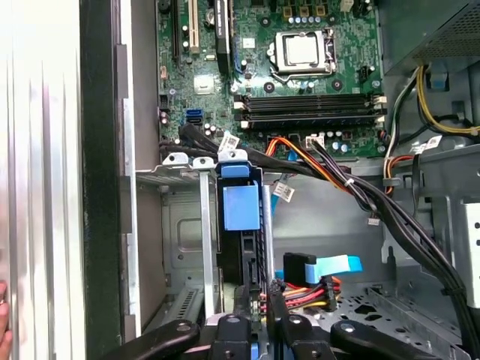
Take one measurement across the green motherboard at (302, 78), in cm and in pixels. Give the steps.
Real span ≈ 24.3 cm
Edges: (160, 78), (381, 78)
Span in the image = 381 − 160 = 221 px
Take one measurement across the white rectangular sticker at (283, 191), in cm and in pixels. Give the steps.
Real span ≈ 1.8 cm
Edges: (275, 187), (291, 196)
Span in the image = √((291 − 275)² + (196 − 187)²) = 18 px
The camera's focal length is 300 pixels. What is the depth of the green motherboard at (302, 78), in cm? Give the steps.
Depth = focal length × real span ÷ span in the image = 300 × 24.3 ÷ 221 = 33.0 cm
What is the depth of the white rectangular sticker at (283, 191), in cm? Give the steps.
Depth = focal length × real span ÷ span in the image = 300 × 1.8 ÷ 18 = 30.0 cm
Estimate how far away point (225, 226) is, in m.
0.175
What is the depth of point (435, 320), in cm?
24.6
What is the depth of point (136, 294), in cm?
16.3
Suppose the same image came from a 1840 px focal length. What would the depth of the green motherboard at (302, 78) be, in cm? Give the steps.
Depth = focal length × real span ÷ span in the image = 1840 × 24.3 ÷ 221 = 202.3 cm
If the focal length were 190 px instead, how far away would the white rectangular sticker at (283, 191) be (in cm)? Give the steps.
Depth = focal length × real span ÷ span in the image = 190 × 1.8 ÷ 18 = 19.0 cm
